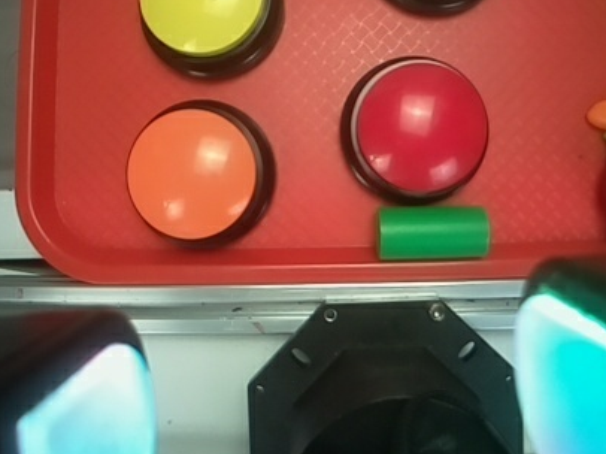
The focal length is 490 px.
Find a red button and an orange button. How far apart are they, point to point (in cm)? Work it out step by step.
Red button: pixel (418, 123), depth: about 26.1 cm
Orange button: pixel (193, 170), depth: about 26.1 cm
Difference in the image plane: about 12.2 cm
Depth difference = 26.1 - 26.1 = 0.0 cm
Distance = sqrt(difference in the image plane^2 + depth difference^2) = sqrt(12.2^2 + 0.0^2) = 12.2 cm
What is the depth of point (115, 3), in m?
0.299
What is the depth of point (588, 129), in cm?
30.0
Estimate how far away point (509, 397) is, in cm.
26.5
